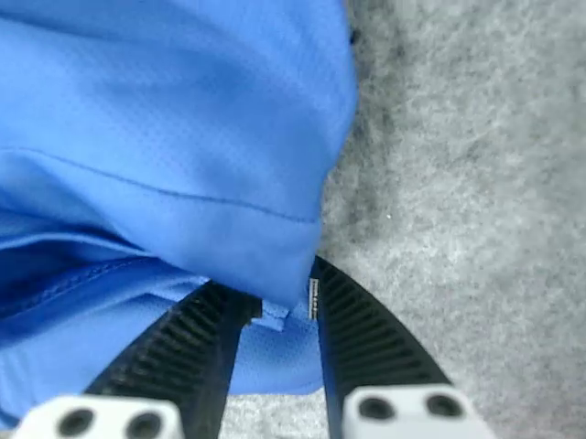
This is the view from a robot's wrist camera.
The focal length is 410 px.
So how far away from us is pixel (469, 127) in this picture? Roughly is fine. 107 mm
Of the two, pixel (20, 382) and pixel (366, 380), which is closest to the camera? Pixel (366, 380)
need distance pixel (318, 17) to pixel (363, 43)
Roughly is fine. 24 mm
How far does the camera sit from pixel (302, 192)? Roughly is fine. 89 mm
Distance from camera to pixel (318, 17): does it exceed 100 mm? No
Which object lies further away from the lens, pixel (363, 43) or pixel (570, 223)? Pixel (570, 223)
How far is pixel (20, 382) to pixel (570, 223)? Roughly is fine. 176 mm
